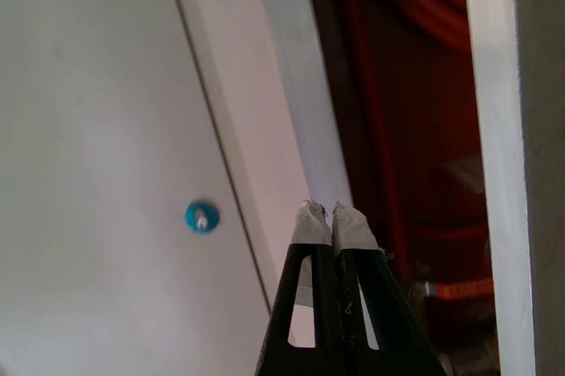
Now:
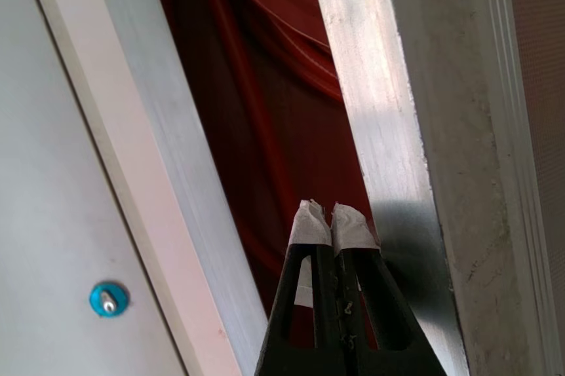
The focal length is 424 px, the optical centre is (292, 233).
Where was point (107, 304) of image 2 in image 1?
[200, 221]
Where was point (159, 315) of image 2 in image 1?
[244, 235]
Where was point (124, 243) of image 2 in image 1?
[219, 166]
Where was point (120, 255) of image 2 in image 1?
[215, 177]
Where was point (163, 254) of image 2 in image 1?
[255, 179]
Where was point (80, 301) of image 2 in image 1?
[175, 218]
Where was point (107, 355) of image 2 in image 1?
[196, 265]
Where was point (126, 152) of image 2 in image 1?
[231, 81]
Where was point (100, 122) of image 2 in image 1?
[209, 51]
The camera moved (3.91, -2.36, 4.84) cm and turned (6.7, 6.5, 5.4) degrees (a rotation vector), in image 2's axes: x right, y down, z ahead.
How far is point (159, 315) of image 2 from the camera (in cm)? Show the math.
Same point in image 1: (244, 235)
Lens distortion: small
With the camera's turn undone = (244, 235) rotated by (-6.7, -6.5, -5.4) degrees = (197, 292)
Disparity in x = 197 − 159 = 38 px
Pixels from centre = 197 − 292 = -95 px
Depth = (focal length × move right − pixels from centre × move ahead) / disparity = (424 × 3.91 − (-95) × 4.84) / 38 = (1657.84 − (-459.8)) / 38 = 2117.64 / 38 = 55.7 cm
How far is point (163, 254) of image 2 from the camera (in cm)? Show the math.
Same point in image 1: (255, 179)
Lens distortion: small
With the camera's turn undone = (255, 179) rotated by (-6.7, -6.5, -5.4) degrees = (204, 234)
Disparity in x = 204 − 163 = 41 px
Pixels from centre = 204 − 292 = -88 px
Depth = (focal length × move right − pixels from centre × move ahead) / disparity = (424 × 3.91 − (-88) × 4.84) / 41 = (1657.84 − (-425.92)) / 41 = 2083.76 / 41 = 50.8 cm
